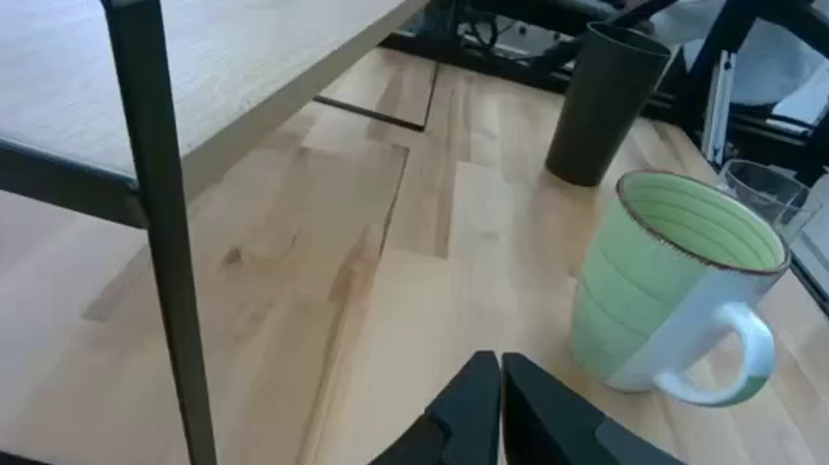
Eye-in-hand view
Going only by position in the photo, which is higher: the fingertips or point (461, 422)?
The fingertips are higher in the photo.
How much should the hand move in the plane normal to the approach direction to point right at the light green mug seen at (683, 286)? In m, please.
The in-plane displacement from the gripper axis to the light green mug seen at (683, 286) amounts to 0.09 m right and 0.02 m down.
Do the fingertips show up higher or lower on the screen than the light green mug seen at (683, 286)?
The fingertips are lower in the picture.
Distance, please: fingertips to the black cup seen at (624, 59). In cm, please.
approx 39 cm
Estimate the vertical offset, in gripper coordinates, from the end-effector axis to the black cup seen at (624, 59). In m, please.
The TCP, moving up or down in the tool frame to center on the black cup seen at (624, 59), needs to go 0.09 m up.
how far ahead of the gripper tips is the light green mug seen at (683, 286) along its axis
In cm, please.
The light green mug seen at (683, 286) is 12 cm ahead.
